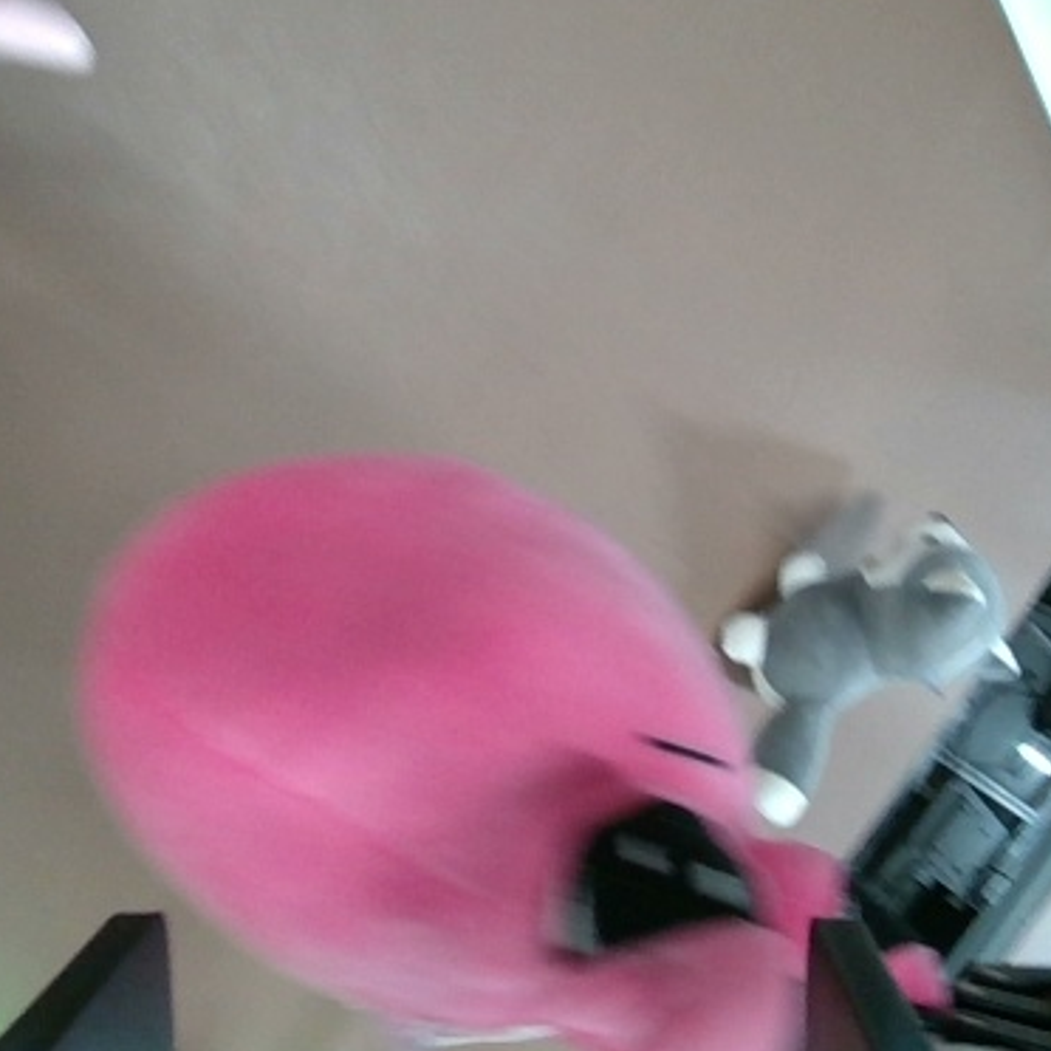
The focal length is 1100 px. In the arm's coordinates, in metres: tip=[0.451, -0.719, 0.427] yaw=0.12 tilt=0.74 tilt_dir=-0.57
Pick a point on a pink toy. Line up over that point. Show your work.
Pink toy: pixel (382, 685)
Where the gripper would land: (184, 603)
Gap right in the image ≈ 0.030 m
Gap up in the image ≈ -0.013 m
Image right, in the arm's axes = (cos(yaw), sin(yaw)) = (cos(0.12), sin(0.12)) = (0.993, 0.120)
Image up, in the arm's axes = (-sin(yaw), cos(yaw)) = (-0.120, 0.993)
Move = gap right × image right + gap up × image up = 0.030 × (0.993, 0.120) + (-0.013) × (-0.120, 0.993) = (0.031, -0.009) m
New position = tip + move = (0.451, -0.719) + (0.031, -0.009) = (0.482, -0.728) m
Distance to move = √(0.031² + (-0.009)²) = 0.032 m
Lined up before moving (within 0.02 m)? 0.032 ≥ 0.02, so no
